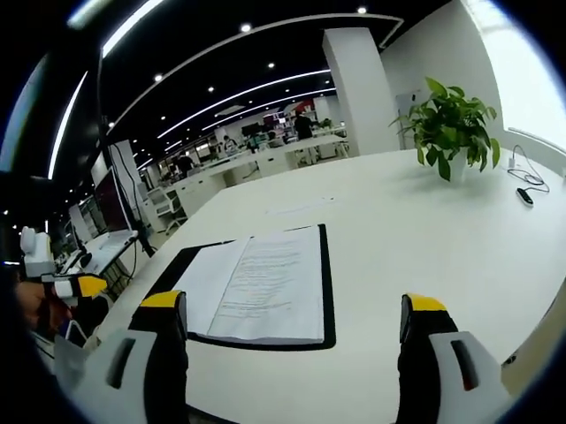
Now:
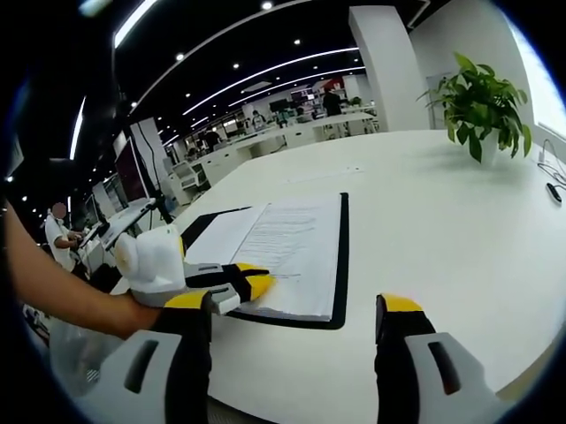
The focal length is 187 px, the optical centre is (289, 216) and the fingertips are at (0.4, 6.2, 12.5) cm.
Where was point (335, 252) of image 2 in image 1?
[319, 280]
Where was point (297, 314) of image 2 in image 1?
[293, 338]
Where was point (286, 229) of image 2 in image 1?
[271, 263]
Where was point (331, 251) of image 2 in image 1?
[315, 280]
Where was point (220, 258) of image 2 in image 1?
[211, 294]
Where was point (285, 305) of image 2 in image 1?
[279, 332]
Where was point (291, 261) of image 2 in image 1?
[280, 293]
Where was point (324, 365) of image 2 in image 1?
[322, 378]
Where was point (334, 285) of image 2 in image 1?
[322, 311]
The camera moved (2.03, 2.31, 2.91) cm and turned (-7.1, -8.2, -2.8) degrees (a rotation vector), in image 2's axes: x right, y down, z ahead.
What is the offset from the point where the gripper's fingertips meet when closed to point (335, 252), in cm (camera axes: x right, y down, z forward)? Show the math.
In image 1: (319, 280)
Lens distortion: small
With the camera's turn undone = (319, 280) rotated by (7.1, 8.2, 2.8) degrees = (343, 259)
Disparity in x = 343 - 335 = 8 px, too small to triangulate
Depth by eye: about 26.2 cm
Right of the camera: about 6.6 cm
Down from the camera: about 5.1 cm
Offset = (right, down, depth) - fingertips = (6.6, 5.1, 26.2) - (0.4, 6.2, 12.5) = (6.2, -1.1, 13.7) cm
Between the fingers? no
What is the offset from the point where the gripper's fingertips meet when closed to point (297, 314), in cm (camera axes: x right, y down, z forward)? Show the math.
In image 1: (293, 338)
Lens distortion: too large to triangulate
Depth by eye: about 19.4 cm
Right of the camera: about 0.9 cm
Down from the camera: about 11.2 cm
Offset = (right, down, depth) - fingertips = (0.9, 11.2, 19.4) - (0.4, 6.2, 12.5) = (0.5, 5.0, 6.9) cm
Between the fingers? no
